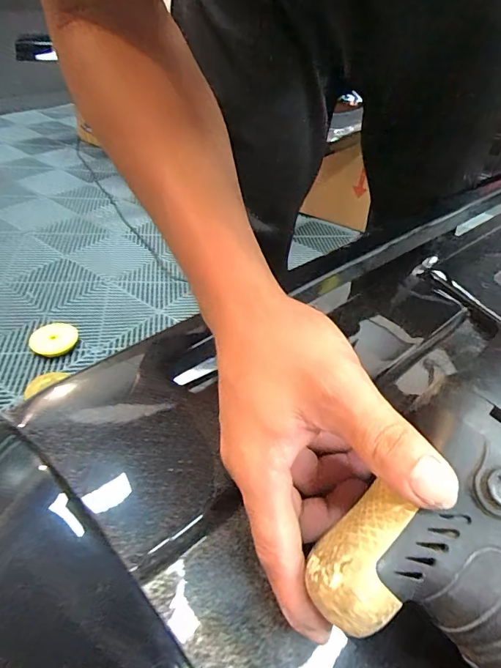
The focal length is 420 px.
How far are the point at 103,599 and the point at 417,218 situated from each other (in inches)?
20.77

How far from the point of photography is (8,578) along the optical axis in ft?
0.737

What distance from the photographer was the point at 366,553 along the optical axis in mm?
167

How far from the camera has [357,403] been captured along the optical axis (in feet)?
0.562

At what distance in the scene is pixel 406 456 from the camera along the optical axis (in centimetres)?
16.6

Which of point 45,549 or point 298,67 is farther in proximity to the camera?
point 298,67

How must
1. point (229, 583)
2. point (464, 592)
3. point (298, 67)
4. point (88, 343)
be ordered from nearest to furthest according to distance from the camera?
point (464, 592) → point (229, 583) → point (298, 67) → point (88, 343)

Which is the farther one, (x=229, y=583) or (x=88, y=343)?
(x=88, y=343)

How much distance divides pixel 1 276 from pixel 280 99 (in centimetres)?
97.1

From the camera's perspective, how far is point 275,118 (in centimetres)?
41.4

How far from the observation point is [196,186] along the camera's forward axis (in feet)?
0.805

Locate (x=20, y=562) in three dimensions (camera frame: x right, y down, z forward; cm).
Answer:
(-12.4, 12.4, 22.9)

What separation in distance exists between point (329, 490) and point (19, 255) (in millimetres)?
1204

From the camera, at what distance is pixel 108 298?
3.575 feet

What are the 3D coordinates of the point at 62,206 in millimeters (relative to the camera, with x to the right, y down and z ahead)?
(-619, -421, 1400)

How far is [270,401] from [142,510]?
0.346 ft

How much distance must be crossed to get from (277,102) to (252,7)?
7.7 centimetres

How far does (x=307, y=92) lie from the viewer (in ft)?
1.366

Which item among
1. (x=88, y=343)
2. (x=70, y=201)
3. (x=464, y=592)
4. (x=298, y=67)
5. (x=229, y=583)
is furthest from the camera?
(x=70, y=201)

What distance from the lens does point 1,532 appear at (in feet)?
0.743

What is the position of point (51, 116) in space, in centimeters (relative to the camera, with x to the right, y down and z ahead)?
(-91.1, -99.5, 194.6)

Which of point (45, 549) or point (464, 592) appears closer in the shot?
point (464, 592)

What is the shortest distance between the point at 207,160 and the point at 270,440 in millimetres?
170
